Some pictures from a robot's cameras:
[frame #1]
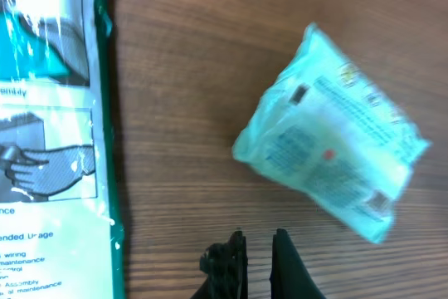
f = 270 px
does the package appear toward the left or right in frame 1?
right
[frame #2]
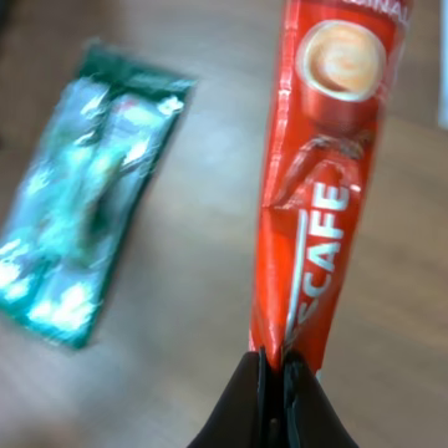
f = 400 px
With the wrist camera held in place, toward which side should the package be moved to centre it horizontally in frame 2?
right
